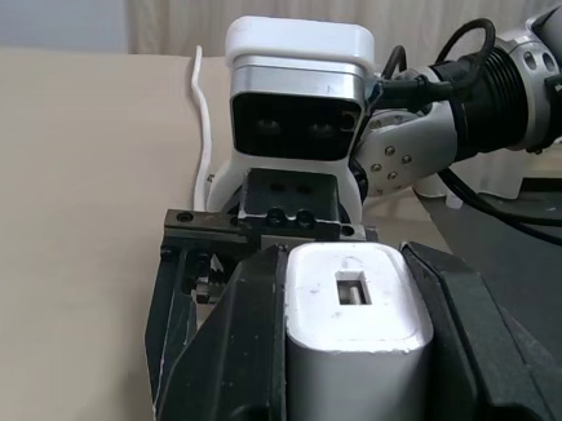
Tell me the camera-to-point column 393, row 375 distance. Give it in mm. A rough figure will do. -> 71
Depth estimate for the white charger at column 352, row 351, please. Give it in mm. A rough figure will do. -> 69
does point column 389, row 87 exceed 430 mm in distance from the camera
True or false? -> False
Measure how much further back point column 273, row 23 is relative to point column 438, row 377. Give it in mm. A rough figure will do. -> 91
